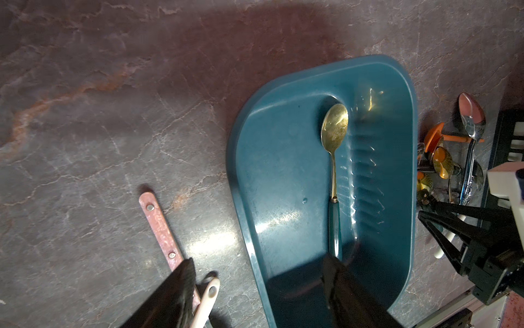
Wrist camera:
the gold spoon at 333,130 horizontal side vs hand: Right
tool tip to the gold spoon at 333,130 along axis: 0.127m
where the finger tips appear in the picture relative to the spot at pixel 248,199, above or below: Below
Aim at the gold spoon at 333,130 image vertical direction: Up
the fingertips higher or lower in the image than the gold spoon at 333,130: Lower
